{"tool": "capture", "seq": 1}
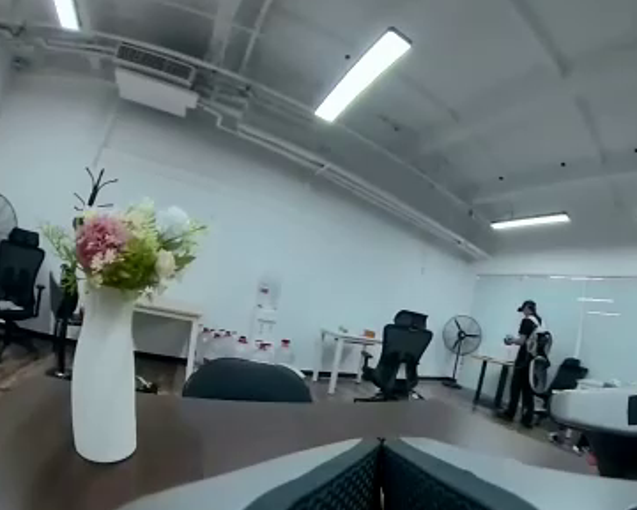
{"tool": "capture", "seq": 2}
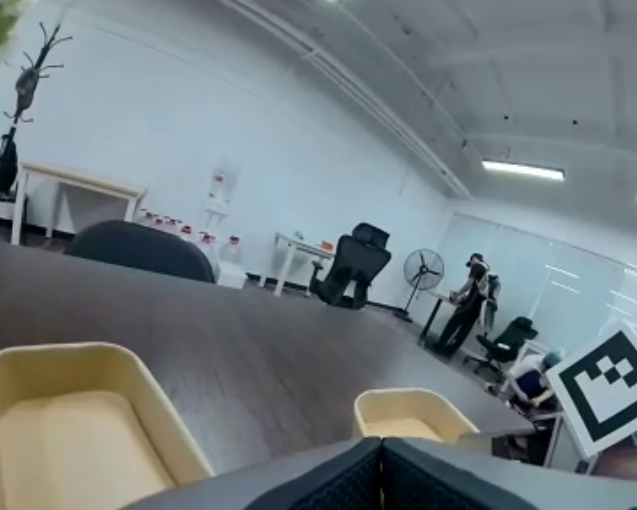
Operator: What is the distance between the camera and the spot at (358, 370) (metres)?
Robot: About 0.40 metres from the camera.
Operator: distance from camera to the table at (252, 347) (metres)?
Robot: Around 0.36 metres.
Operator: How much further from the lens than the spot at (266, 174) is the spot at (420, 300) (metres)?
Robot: 1.51 metres farther.
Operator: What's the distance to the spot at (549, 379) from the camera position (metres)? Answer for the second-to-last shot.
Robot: The spot at (549, 379) sits about 2.77 metres away.
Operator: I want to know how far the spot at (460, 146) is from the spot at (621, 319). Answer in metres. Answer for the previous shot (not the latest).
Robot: 3.41 metres
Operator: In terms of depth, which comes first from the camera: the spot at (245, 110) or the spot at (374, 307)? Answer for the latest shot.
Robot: I'd say the spot at (245, 110).
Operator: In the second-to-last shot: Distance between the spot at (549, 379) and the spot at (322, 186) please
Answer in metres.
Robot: 4.45 metres or so.
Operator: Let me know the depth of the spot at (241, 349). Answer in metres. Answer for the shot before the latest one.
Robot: I'd estimate 2.70 metres.
